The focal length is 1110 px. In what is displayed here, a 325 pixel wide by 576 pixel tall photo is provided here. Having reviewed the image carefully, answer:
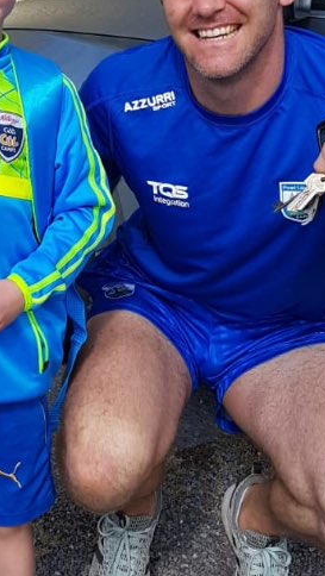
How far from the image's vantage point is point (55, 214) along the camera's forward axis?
1889 mm

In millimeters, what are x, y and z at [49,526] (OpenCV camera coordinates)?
(-257, 542, 2580)

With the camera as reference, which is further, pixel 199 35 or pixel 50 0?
pixel 50 0

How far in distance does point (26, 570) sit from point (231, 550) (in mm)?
651

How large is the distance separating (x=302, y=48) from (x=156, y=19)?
0.69m

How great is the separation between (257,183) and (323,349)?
15.0 inches

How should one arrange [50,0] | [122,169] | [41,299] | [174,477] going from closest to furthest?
[41,299]
[122,169]
[174,477]
[50,0]

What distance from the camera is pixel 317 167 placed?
176 cm

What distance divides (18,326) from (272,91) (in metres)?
0.71

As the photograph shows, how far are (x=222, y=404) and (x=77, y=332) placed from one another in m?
0.47

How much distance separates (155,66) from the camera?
2.25 meters

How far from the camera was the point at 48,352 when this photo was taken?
188 centimetres

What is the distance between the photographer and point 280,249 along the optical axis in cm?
220

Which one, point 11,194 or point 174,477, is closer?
point 11,194

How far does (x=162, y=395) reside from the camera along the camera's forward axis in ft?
7.23

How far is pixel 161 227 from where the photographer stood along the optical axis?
7.53 feet

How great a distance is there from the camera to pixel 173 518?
263 centimetres

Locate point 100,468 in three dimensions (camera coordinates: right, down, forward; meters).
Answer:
(-0.11, 0.33, 2.10)

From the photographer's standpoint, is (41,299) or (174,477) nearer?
(41,299)

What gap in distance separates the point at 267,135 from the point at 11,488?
0.81 m

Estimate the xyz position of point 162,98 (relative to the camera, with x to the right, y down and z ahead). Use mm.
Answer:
(0, -378, 2195)

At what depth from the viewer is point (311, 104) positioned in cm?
212

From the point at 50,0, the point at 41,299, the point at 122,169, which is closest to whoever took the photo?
the point at 41,299
